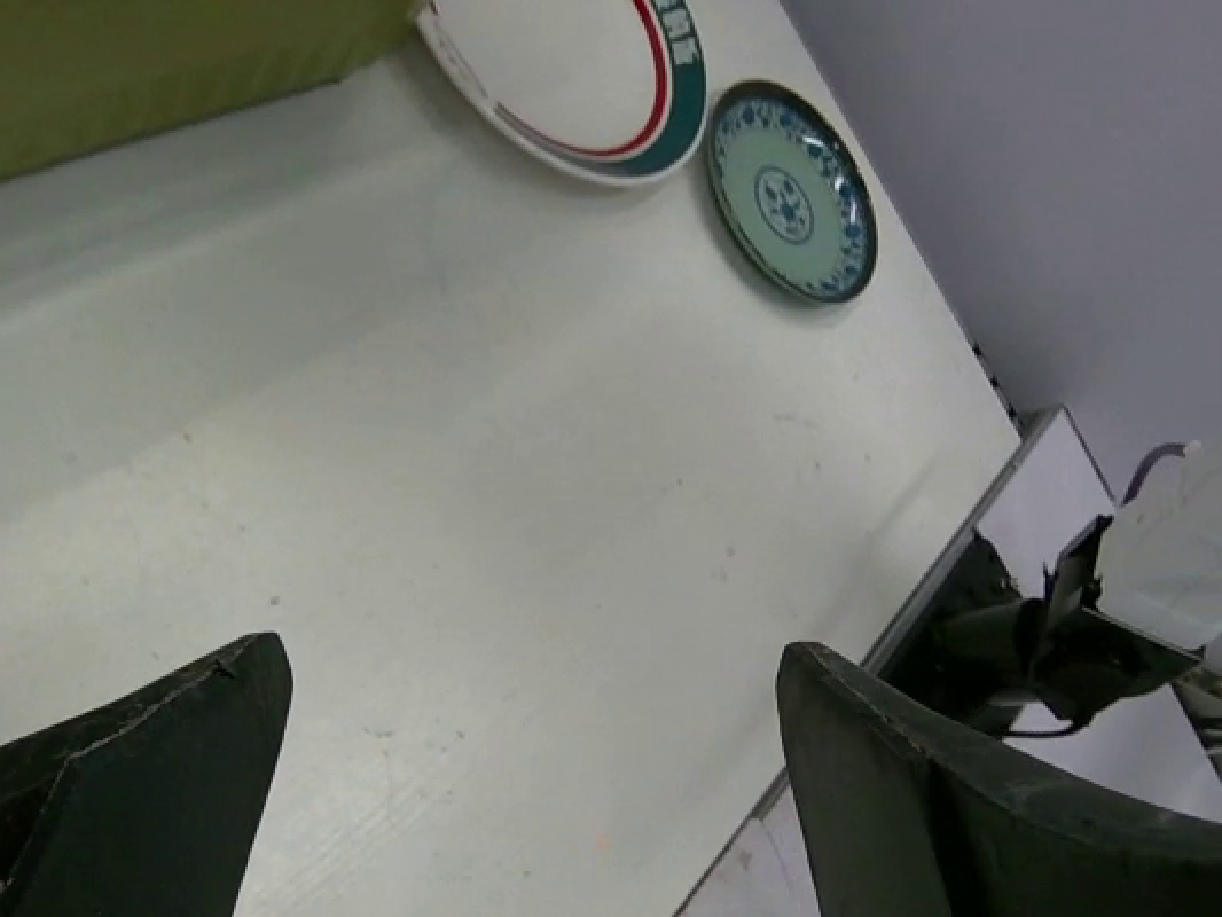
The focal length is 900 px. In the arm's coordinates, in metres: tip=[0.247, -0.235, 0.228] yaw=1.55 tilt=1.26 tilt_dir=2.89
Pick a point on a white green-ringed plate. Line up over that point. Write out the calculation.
White green-ringed plate: pixel (590, 81)
Where the gripper would land: (196, 754)
Error right in the picture ≈ 0.160 m
Error up in the picture ≈ 0.374 m
Picture right, in the arm's axes = (cos(yaw), sin(yaw)) = (cos(1.55), sin(1.55)) = (0.021, 1.000)
Picture up, in the arm's axes = (-sin(yaw), cos(yaw)) = (-1.000, 0.021)
Move = error right × picture right + error up × picture up = 0.160 × (0.021, 1.000) + 0.374 × (-1.000, 0.021) = (-0.371, 0.168) m
New position = tip + move = (0.247, -0.235) + (-0.371, 0.168) = (-0.124, -0.067) m
Distance to move = √((-0.371)² + 0.168²) = 0.407 m
Lined up before moving (within 0.02 m)? 0.407 ≥ 0.02, so no
